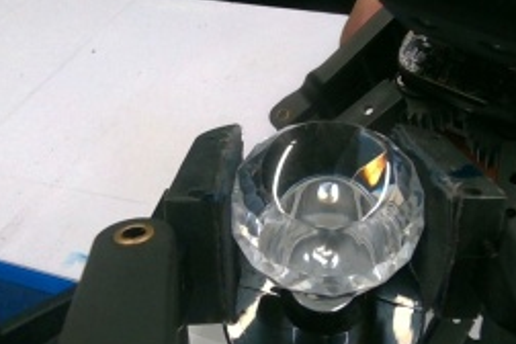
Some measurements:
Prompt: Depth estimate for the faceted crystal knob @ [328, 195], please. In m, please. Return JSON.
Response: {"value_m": 0.088}

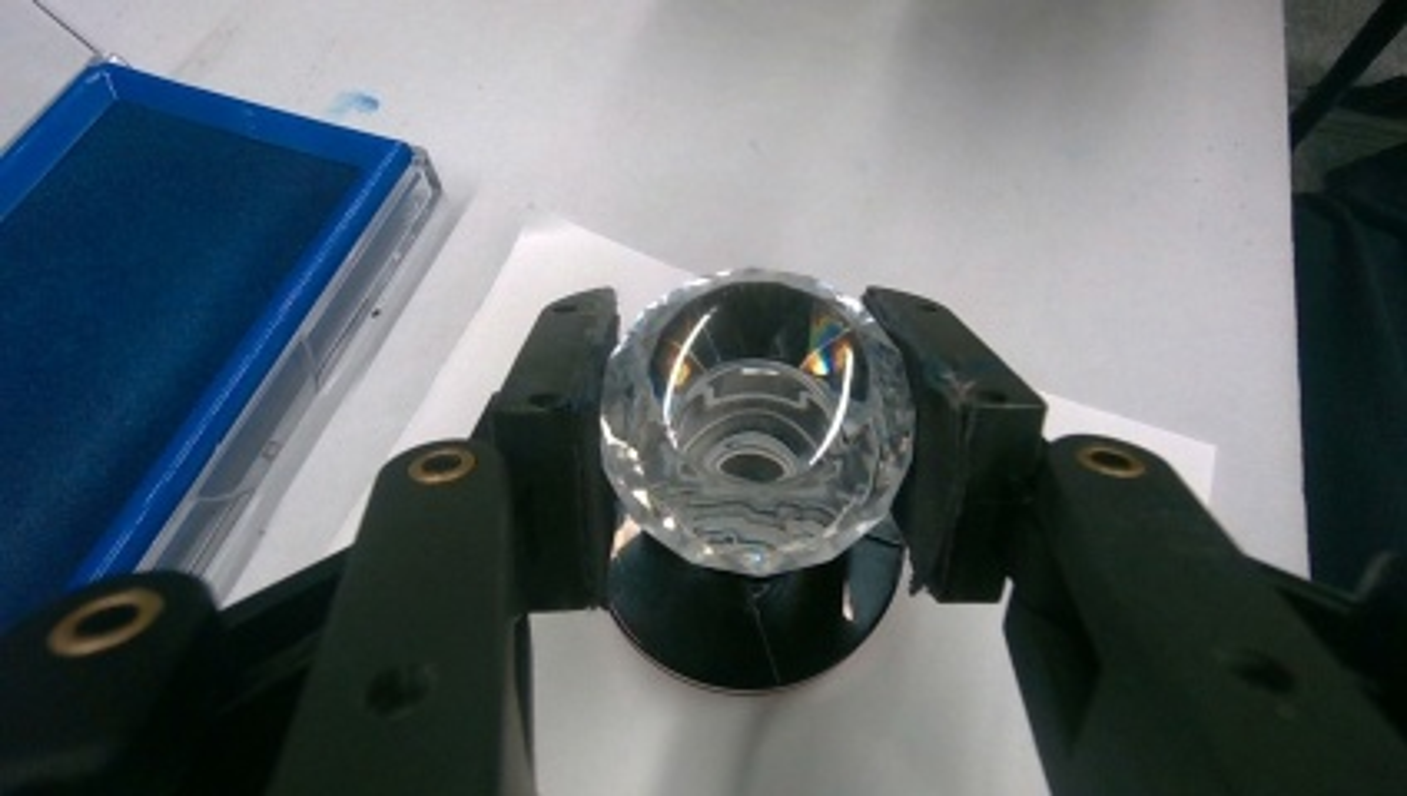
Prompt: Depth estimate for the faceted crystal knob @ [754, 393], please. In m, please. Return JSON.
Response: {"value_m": 0.089}

